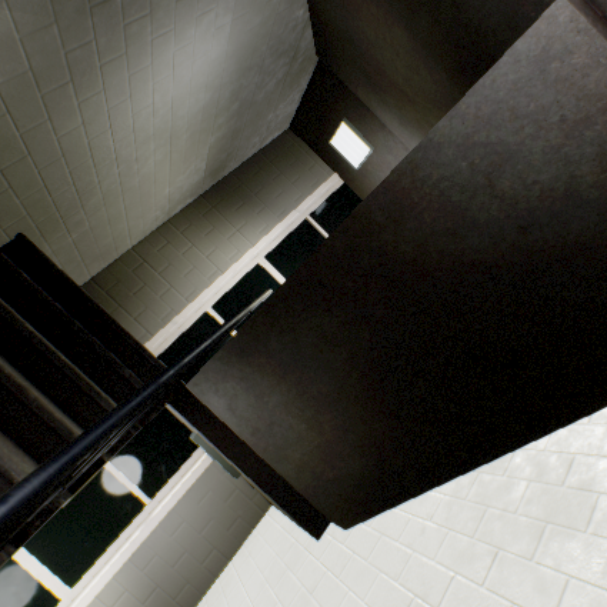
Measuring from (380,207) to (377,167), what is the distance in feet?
12.1

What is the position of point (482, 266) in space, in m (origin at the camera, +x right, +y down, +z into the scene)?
(0.81, -0.17, 1.98)

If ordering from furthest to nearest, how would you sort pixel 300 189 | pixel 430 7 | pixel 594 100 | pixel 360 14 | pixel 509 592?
pixel 300 189 → pixel 360 14 → pixel 430 7 → pixel 509 592 → pixel 594 100

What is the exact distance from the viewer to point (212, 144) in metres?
4.56

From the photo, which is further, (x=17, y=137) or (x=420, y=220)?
(x=17, y=137)

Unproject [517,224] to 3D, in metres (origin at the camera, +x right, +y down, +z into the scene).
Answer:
(0.91, -0.33, 1.82)

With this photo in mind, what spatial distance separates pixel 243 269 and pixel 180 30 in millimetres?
3267

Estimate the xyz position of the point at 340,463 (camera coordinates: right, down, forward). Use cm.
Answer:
(26, 100, 305)

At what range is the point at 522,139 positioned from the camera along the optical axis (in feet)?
5.39

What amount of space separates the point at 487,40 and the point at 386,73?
1589 mm

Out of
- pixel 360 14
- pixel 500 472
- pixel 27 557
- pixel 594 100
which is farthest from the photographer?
pixel 27 557

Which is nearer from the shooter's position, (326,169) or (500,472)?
(500,472)

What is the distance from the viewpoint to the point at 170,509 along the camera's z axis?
192 inches

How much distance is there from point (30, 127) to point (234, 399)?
195 cm

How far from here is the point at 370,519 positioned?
126 inches

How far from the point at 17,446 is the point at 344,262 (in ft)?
5.45

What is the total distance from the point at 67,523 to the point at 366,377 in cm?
369

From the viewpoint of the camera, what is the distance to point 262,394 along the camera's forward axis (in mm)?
3047

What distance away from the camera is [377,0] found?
8.27 feet

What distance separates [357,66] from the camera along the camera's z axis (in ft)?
12.6

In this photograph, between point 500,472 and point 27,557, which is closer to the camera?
point 500,472

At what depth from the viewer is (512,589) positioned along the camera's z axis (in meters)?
1.86

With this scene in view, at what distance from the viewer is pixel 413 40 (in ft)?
8.43
